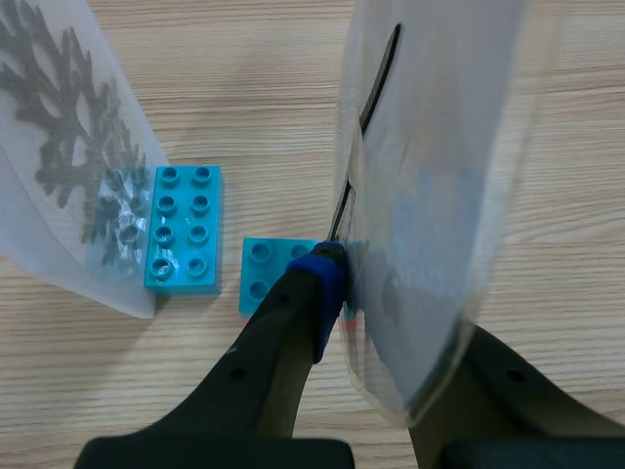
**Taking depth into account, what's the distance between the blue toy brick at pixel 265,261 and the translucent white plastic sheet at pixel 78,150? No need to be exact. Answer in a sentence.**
The distance of the blue toy brick at pixel 265,261 from the translucent white plastic sheet at pixel 78,150 is about 9 cm.

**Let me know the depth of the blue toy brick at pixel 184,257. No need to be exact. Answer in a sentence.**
The image puts the blue toy brick at pixel 184,257 at a depth of 18 cm.

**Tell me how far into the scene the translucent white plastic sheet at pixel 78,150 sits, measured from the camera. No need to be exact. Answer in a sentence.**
The translucent white plastic sheet at pixel 78,150 lies at roughly 12 cm from the camera.

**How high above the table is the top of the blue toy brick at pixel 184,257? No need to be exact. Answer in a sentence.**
Measured up from the table, the highest point of the blue toy brick at pixel 184,257 is at 3 cm.

